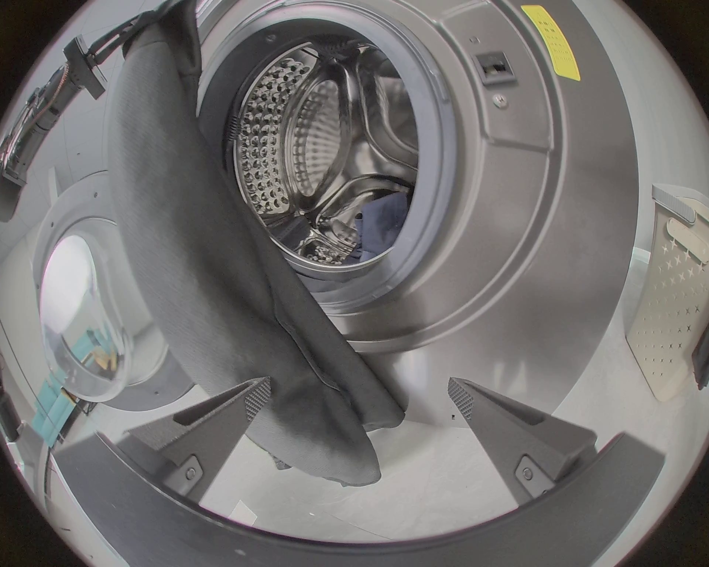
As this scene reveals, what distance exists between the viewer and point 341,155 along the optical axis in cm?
38.1

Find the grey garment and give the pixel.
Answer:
(296, 414)

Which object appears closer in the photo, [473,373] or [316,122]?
[473,373]

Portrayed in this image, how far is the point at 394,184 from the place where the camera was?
0.38 metres

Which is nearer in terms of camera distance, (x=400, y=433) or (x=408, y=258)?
(x=408, y=258)

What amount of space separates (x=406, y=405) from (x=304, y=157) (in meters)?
0.60

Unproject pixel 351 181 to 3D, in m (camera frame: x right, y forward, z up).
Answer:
(-0.008, 0.404, 0.229)

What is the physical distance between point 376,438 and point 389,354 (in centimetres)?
25.4

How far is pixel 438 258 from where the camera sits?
0.14 metres

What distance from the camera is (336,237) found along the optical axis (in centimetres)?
53.1

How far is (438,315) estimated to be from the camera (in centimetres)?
16.4

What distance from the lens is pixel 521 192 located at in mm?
88

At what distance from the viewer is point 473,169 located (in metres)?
0.10

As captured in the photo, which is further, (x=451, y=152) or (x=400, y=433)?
(x=400, y=433)

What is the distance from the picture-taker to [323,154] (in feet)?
1.35

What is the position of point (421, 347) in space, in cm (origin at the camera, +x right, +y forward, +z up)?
(7.0, 18.9, -6.8)

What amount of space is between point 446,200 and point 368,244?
0.641 ft

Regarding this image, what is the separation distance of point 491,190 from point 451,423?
0.36 metres
